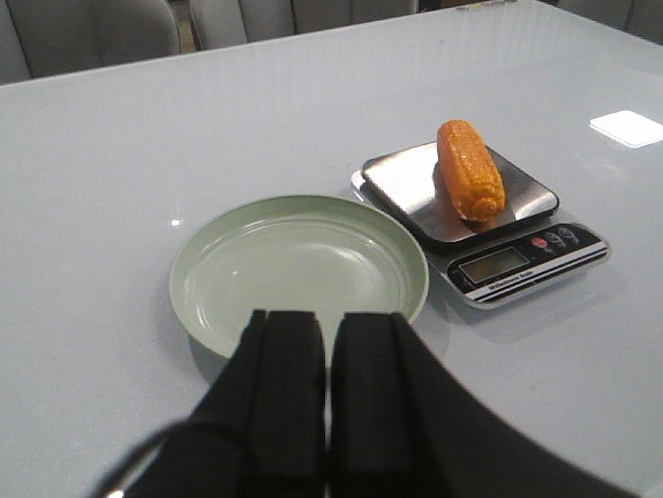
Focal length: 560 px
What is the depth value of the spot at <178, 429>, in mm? Maybe 77 millimetres.
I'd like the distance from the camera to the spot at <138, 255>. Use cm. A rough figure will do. About 49 centimetres from the camera.
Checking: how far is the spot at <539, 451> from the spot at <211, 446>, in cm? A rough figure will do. My estimate is 4 centimetres.
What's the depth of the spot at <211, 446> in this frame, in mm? The camera is 73 millimetres from the spot at <211, 446>.
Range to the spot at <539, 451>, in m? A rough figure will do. Maybe 0.07 metres.
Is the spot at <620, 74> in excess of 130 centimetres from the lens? No.
